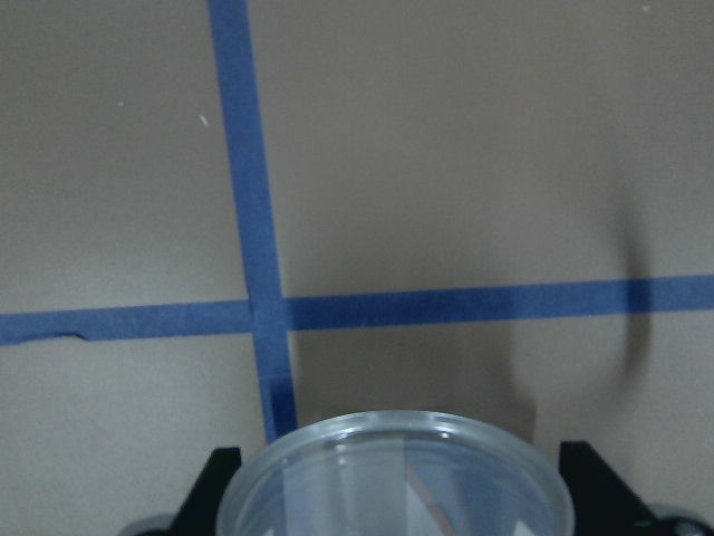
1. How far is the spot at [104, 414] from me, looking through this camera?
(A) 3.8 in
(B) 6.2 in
B
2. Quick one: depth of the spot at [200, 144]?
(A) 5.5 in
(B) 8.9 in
A
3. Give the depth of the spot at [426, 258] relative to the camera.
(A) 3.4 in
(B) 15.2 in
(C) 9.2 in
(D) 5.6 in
D
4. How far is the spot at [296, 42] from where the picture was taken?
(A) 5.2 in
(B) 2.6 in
A
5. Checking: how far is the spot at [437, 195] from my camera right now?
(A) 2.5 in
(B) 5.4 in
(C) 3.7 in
B
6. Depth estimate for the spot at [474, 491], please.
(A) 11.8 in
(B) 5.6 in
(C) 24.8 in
B
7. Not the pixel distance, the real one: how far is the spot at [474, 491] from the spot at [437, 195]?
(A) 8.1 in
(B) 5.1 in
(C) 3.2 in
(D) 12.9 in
C
